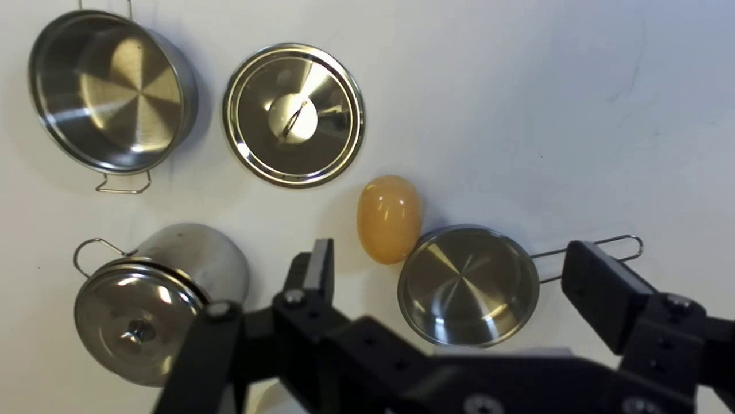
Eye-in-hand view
depth from camera for the spot at (263,76)
Options: 6.9 inches | 4.3 inches | 11.2 inches | 2.6 inches
11.2 inches
depth from camera for the tan egg at (389,219)
Options: 25.7 inches | 16.5 inches | 10.6 inches | 6.8 inches
10.6 inches
depth from camera for the spot at (629,129)
Options: 7.5 inches | 10.9 inches
10.9 inches
depth from camera for the single-handled silver pan at (468,287)
Options: 6.7 inches | 11.8 inches
11.8 inches
depth from camera for the spot at (339,164)
Options: 21.6 inches | 11.8 inches
11.8 inches
depth from camera for the spot at (642,341)
Options: 3.6 inches | 2.1 inches
3.6 inches
